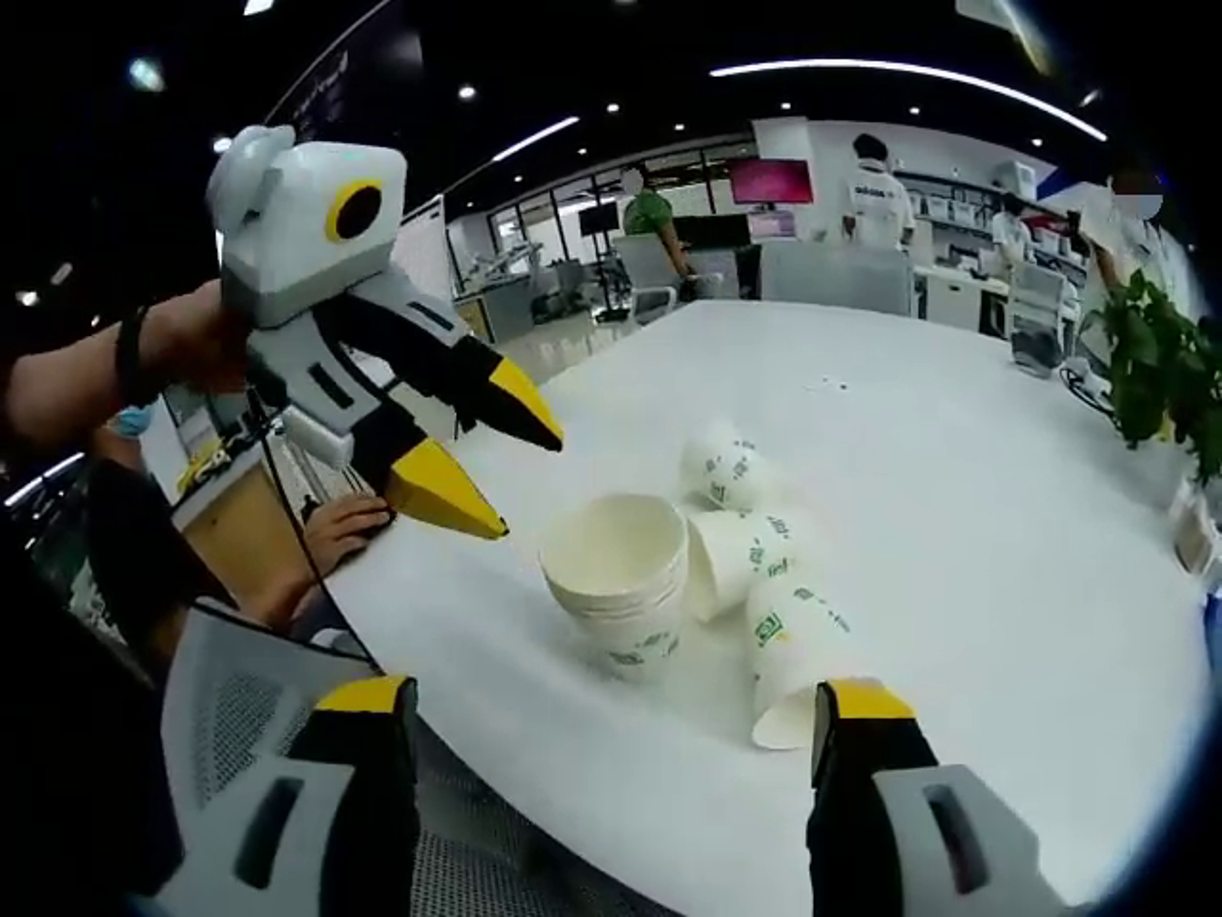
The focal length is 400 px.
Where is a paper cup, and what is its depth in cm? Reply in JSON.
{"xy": [722, 467], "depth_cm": 31.0}
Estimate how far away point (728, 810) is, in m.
0.151
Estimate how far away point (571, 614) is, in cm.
18.8
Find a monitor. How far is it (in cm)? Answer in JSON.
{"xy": [757, 180], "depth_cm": 194.0}
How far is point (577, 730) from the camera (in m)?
0.210
